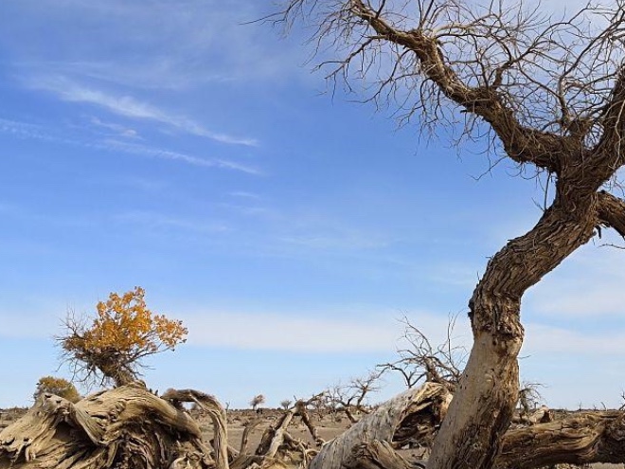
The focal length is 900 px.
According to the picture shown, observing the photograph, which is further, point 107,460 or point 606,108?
point 606,108

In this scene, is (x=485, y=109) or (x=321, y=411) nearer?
(x=485, y=109)

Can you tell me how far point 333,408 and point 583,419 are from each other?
379cm

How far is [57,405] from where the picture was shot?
7.19 meters

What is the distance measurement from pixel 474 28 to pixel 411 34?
71cm

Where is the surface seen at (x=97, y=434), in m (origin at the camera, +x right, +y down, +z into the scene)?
(-1.60, 1.51, 7.28)

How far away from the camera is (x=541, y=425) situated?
10821 millimetres

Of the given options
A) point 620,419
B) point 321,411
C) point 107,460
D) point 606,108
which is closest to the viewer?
point 107,460

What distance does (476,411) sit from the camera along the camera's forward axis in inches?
373

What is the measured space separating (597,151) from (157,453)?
5.10 meters

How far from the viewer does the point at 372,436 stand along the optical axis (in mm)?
11591

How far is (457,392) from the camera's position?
31.7 ft

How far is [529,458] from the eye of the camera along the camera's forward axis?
10.7 meters

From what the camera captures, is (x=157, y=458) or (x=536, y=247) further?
(x=536, y=247)

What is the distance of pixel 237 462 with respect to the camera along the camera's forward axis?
792 centimetres

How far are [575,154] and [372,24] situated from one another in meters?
2.65

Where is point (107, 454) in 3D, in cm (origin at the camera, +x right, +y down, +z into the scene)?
(-155, 169, 739)

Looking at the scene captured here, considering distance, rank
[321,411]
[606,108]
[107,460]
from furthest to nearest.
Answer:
1. [321,411]
2. [606,108]
3. [107,460]

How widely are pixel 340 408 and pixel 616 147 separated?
6428mm

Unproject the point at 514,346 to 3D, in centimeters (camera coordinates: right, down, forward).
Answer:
(210, 117, 926)

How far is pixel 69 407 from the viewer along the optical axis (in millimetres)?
7194

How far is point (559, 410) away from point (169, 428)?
22215 mm

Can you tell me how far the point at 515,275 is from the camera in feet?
30.3
